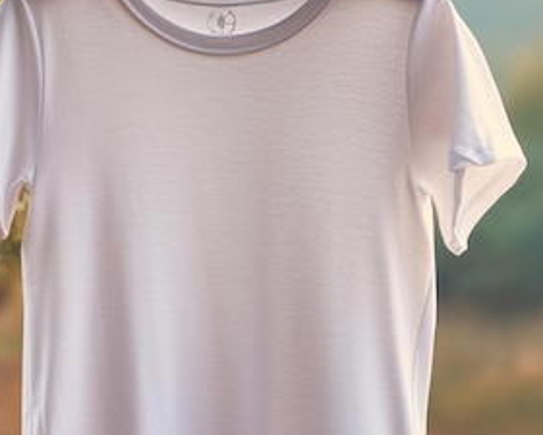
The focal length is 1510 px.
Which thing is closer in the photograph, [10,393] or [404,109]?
[404,109]

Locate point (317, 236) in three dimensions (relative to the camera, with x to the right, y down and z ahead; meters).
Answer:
(0.06, 0.03, 2.06)

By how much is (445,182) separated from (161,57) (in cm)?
42

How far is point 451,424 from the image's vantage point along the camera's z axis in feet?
33.1

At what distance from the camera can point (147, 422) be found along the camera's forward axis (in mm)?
2051

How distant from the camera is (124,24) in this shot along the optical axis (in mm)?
2067

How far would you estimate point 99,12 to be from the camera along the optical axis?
207 cm

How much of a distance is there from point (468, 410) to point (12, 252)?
24.3 ft

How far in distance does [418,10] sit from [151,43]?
0.36 metres

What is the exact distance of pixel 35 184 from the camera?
2.06m

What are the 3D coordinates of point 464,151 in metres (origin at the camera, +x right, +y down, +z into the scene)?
(0.25, -0.08, 1.97)

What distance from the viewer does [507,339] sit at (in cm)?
1104

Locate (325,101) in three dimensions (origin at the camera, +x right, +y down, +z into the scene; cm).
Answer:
(7, -16, 206)

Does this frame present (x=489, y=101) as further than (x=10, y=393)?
No

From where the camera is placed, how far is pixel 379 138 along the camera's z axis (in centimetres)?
206

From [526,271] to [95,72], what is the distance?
985 cm

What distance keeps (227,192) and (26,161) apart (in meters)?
0.28

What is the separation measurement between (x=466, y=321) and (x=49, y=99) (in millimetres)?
9744

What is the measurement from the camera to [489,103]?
2.03 meters

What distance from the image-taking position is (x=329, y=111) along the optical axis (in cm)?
206

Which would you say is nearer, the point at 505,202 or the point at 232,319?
the point at 232,319
